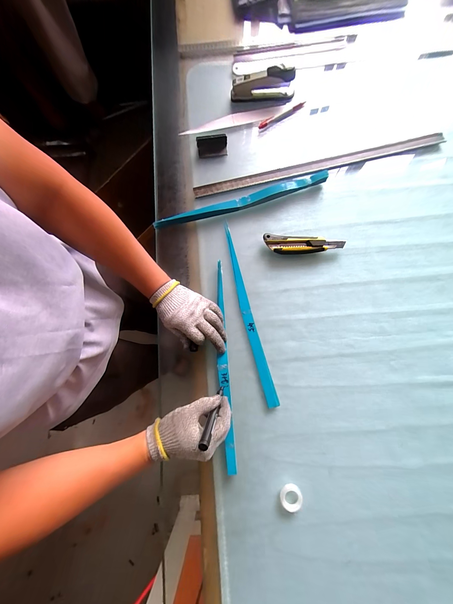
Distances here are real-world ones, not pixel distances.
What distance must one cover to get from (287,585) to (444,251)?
68.6cm

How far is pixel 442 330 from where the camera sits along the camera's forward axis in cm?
45.3

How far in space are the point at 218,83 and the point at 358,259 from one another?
0.53 m

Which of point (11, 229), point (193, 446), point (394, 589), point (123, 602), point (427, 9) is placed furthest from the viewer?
point (123, 602)

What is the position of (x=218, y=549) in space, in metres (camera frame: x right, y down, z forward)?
(-0.013, 0.427, 0.395)

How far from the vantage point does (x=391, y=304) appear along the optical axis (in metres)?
0.47

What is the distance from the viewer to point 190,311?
0.41m

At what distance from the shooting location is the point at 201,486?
1.362ft

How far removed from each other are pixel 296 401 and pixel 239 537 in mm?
247

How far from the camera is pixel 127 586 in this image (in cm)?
99.5

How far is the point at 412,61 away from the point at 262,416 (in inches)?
41.65

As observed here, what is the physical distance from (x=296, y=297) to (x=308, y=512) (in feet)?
1.27

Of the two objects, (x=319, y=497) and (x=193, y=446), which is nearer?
(x=193, y=446)

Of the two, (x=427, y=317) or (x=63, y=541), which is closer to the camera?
(x=427, y=317)

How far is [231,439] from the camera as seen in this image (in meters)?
0.41

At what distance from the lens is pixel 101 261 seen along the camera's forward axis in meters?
0.37

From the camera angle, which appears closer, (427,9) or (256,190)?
(256,190)

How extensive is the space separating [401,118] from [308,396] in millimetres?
1037

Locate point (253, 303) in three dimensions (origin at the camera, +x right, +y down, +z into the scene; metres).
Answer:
(0.056, 0.004, 0.475)

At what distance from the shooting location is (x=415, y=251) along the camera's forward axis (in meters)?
0.48

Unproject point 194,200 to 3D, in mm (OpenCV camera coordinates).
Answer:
(-72, -226, 509)

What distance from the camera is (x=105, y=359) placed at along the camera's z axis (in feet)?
1.33

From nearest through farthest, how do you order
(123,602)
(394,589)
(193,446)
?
(193,446), (394,589), (123,602)
